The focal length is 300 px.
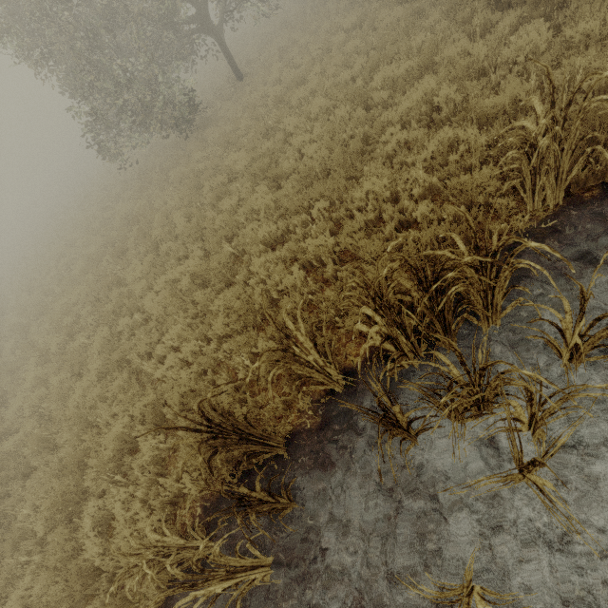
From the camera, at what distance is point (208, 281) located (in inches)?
304

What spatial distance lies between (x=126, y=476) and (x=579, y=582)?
20.2 ft

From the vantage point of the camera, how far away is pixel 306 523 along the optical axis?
363cm

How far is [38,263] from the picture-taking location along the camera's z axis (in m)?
19.2

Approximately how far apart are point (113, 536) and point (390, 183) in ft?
25.4

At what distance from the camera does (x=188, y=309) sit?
7.60 metres

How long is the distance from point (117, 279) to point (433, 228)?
10097 mm

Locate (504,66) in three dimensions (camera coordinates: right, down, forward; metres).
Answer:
(3.89, -4.61, 5.88)

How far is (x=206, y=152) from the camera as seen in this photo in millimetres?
12523

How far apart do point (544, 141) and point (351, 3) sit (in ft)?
52.5

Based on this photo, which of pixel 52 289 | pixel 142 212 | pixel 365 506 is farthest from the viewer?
pixel 52 289

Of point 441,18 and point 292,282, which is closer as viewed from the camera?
point 292,282

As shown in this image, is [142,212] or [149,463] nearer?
[149,463]

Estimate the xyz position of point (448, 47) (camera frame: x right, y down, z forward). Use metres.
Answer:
(3.37, -5.98, 7.08)

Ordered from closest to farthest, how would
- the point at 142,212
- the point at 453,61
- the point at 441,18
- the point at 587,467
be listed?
1. the point at 587,467
2. the point at 453,61
3. the point at 441,18
4. the point at 142,212

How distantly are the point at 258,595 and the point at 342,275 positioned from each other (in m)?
4.32

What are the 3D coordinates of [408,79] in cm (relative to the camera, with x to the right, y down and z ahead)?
(239, -515, 697)

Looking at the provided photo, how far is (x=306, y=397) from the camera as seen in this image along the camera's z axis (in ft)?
14.8

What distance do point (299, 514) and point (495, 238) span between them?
3.73 m

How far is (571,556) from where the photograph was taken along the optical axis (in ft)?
8.29

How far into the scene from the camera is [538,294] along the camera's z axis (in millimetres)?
3645

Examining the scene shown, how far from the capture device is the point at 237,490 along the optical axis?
3.12 m

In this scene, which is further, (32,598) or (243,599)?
(32,598)
